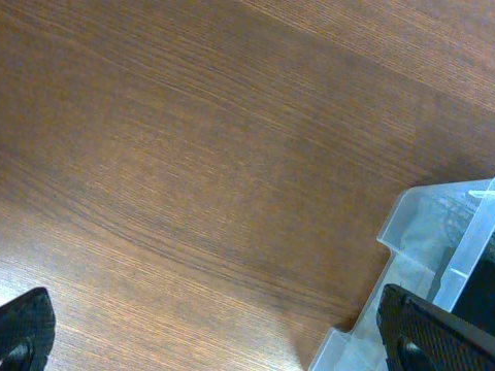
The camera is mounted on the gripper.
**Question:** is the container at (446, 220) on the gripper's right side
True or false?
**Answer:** true

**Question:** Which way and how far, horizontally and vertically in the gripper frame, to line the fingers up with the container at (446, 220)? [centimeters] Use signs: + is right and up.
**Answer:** 18.8, -7.3

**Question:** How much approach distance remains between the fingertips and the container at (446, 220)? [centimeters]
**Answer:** 16.4

